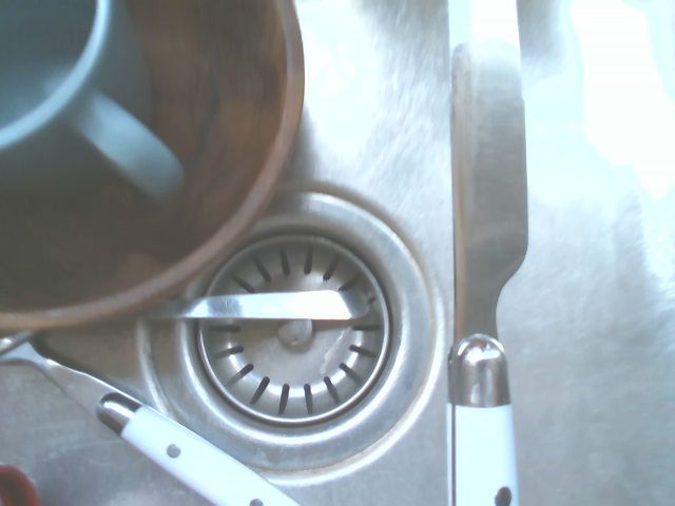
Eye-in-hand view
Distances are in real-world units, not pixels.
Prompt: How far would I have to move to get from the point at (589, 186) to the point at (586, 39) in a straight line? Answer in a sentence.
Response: It's about 6.7 centimetres.

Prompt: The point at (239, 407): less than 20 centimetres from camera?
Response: no

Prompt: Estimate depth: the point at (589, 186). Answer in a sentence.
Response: The point at (589, 186) sits about 27.9 centimetres away.

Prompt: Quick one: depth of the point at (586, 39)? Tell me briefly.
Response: Roughly 28.8 centimetres.

